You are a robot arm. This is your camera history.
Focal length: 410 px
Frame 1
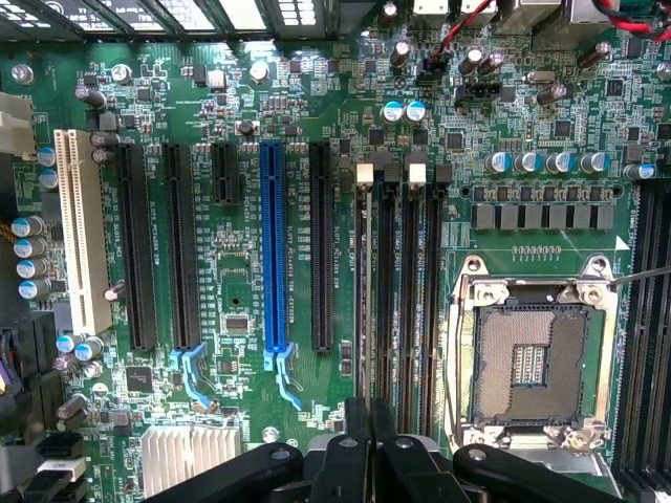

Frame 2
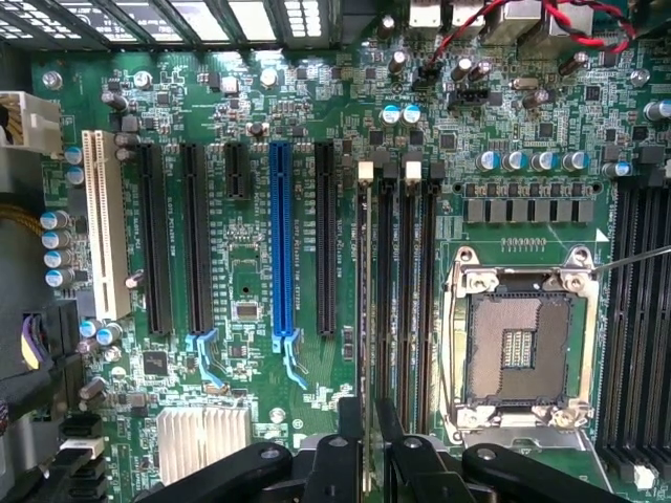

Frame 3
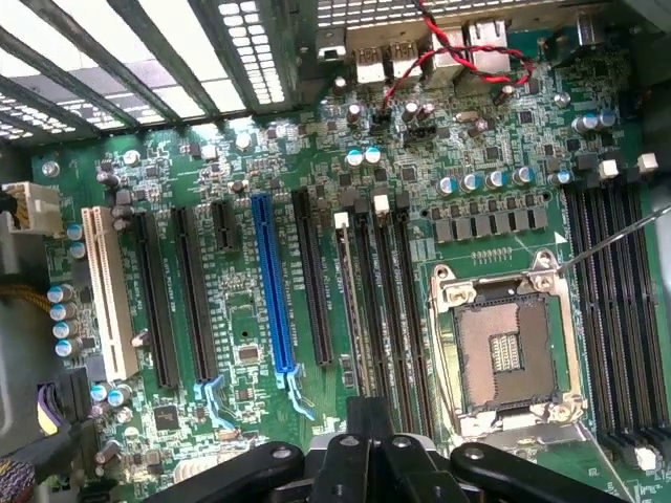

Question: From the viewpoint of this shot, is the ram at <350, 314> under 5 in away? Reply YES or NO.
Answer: NO

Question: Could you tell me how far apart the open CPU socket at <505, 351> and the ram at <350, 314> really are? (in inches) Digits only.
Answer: 3.4

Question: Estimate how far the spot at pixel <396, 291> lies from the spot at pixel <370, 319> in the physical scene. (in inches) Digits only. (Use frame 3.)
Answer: 0.8

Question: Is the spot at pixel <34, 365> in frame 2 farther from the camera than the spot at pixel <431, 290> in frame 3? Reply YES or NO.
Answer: NO

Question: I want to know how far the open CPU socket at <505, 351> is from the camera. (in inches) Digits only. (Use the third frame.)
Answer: 8.7

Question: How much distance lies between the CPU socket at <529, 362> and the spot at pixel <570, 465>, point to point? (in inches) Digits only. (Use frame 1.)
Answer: 1.9

